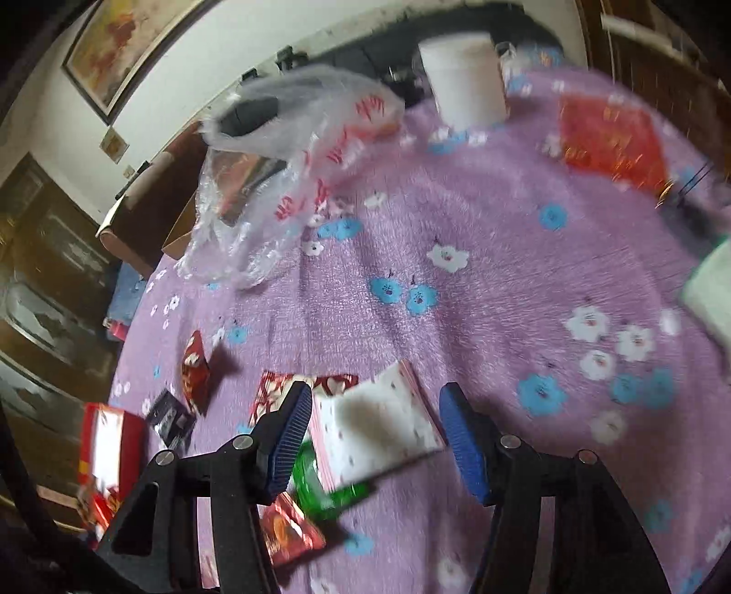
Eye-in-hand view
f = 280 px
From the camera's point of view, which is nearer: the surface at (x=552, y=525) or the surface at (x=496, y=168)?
It's the surface at (x=552, y=525).
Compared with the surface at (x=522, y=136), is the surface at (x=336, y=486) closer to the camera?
Yes.
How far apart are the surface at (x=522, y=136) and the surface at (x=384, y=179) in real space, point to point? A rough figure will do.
The distance is about 15 centimeters.
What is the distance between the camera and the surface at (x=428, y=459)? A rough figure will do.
Looks like 13 centimeters.
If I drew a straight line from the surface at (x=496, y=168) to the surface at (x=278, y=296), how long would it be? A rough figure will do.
Straight line: 22 centimeters.
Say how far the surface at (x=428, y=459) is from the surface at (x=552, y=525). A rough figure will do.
I'd say 8 centimeters.
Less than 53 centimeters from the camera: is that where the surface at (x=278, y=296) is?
Yes.
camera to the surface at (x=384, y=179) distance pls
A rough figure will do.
About 24 centimeters.
